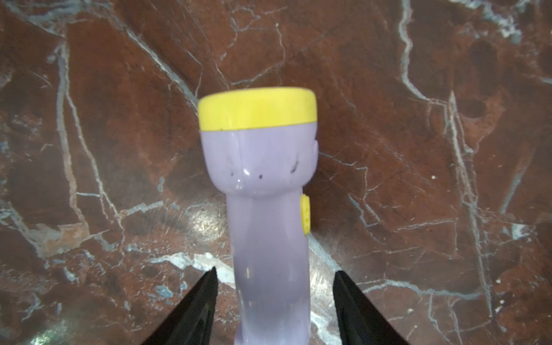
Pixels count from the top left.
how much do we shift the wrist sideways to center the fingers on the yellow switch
right: 1.3 cm
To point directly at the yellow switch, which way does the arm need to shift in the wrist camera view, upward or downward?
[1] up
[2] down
[1] up
